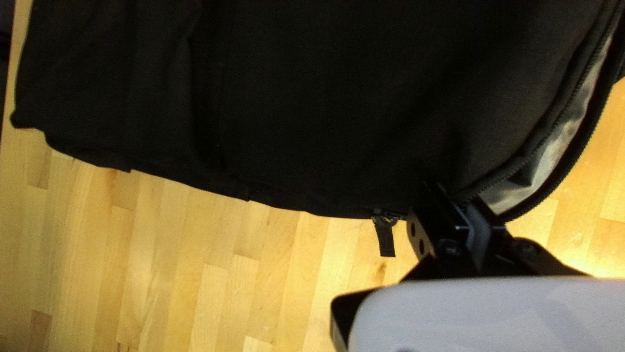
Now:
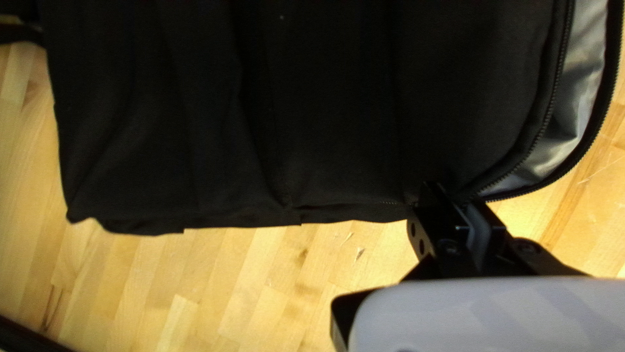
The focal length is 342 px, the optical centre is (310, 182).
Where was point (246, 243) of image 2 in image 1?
[315, 266]
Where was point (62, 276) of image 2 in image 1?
[127, 332]
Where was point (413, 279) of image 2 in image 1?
on the gripper
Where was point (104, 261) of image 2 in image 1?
[167, 308]
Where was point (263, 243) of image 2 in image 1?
[334, 263]
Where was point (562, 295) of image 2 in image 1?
on the gripper
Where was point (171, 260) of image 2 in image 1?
[236, 297]
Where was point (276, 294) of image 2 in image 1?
hidden
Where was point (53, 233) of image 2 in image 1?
[113, 285]
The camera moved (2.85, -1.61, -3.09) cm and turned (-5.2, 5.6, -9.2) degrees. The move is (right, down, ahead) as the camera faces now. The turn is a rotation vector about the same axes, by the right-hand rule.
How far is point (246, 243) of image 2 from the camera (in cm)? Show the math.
Match in image 1: (315, 266)
Lens distortion: small
Without the rotation = (315, 266) rotated by (5.2, -5.6, 9.2) degrees = (271, 231)
Parallax in x = 271 - 246 = 25 px
Pixels from centre = 271 - 310 = -39 px
Depth = (focal length · move right - pixels from centre · move ahead) / parallax = (342 · 2.85 - (-39) · (-3.09)) / 25 = (974.7 - 120.51) / 25 = 854.19 / 25 = 34.2 cm
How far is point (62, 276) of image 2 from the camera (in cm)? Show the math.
Match in image 1: (127, 332)
Lens distortion: small
Without the rotation = (127, 332) rotated by (5.2, -5.6, 9.2) degrees = (68, 270)
Parallax in x = 68 - 62 = 6 px, too small to triangulate
Estimated depth ≈ 38.2 cm
